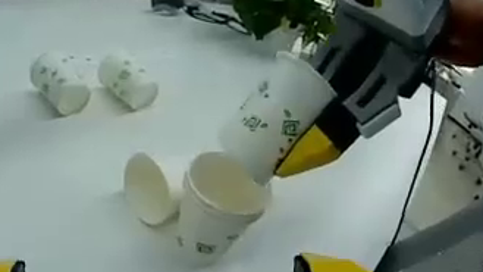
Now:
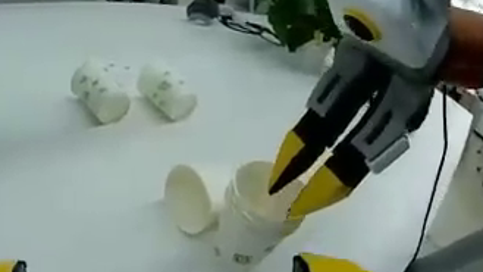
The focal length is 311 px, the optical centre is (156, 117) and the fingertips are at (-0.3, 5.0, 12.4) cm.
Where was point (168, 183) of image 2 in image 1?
[126, 172]
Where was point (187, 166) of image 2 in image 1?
[145, 155]
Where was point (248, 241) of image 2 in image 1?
[211, 230]
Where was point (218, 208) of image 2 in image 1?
[177, 196]
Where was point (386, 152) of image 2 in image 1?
[378, 117]
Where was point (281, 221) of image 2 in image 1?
[243, 205]
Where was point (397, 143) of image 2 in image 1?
[388, 109]
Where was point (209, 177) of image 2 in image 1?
[167, 165]
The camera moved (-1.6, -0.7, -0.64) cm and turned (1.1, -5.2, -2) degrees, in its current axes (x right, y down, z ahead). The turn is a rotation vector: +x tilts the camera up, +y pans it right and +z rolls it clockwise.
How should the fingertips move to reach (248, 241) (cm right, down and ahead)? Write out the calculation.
Same point in image 1: (211, 230)
Lens distortion: too large to triangulate
Depth by eye ~ 23.8 cm
Right of the camera ~ 7.7 cm
Down from the camera ~ 10.4 cm
From the fingertips = (right, down, depth) - fingertips = (7.7, 10.4, 23.8) - (-0.3, 5.0, 12.4) = (8.0, 5.4, 11.4) cm
Between the fingers? no
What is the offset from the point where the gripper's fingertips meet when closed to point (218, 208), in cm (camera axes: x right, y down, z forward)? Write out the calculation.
Same point in image 1: (177, 196)
Lens distortion: too large to triangulate
Depth by eye ~ 28.7 cm
Right of the camera ~ 5.9 cm
Down from the camera ~ 8.8 cm
From the fingertips = (right, down, depth) - fingertips = (5.9, 8.8, 28.7) - (-0.3, 5.0, 12.4) = (6.2, 3.8, 16.3) cm
Between the fingers? no
